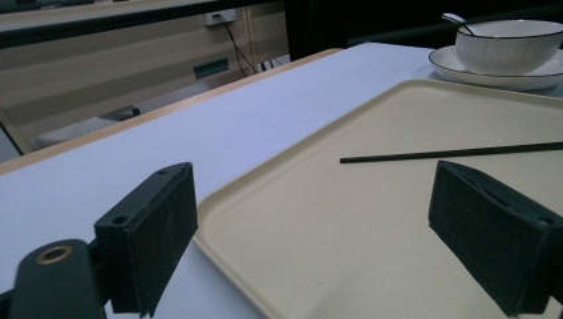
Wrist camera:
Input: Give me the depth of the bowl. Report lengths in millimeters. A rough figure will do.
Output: 331
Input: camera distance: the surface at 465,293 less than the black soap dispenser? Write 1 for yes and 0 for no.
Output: Not in frame.
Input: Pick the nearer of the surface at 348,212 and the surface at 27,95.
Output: surface at 348,212
